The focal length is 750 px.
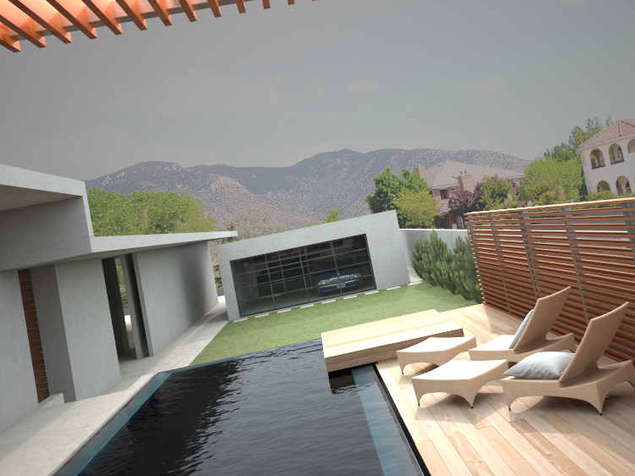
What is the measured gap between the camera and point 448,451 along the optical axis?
6.50 metres

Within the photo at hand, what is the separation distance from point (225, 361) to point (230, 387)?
2.61m

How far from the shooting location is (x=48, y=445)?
399 inches

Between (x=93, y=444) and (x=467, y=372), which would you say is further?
(x=93, y=444)

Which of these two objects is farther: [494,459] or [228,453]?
[228,453]

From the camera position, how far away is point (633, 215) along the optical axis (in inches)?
274

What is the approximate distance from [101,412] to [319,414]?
14.4ft

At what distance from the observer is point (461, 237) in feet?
72.3

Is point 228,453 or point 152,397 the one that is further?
point 152,397

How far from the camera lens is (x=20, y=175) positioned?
31.7 feet

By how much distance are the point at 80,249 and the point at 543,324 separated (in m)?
7.38

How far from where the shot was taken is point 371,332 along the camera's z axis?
12.1 m

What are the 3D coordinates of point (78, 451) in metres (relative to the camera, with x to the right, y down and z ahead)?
(-2.84, 2.51, 9.47)

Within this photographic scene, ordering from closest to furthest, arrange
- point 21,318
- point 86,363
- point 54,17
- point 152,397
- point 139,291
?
point 54,17 → point 152,397 → point 21,318 → point 86,363 → point 139,291

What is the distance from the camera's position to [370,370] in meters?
10.5

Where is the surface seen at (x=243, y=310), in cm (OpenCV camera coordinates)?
(-268, 262, 2819)

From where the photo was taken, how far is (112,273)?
24776 mm

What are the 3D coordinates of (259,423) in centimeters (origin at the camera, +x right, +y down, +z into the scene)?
(-64, 209, 887)

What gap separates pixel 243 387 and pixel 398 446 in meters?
4.64

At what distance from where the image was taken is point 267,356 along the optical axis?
1359 centimetres

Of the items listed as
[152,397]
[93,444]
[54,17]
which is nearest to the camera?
[54,17]

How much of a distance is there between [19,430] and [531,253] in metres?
7.85

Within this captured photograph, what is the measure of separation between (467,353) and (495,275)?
3.08 metres
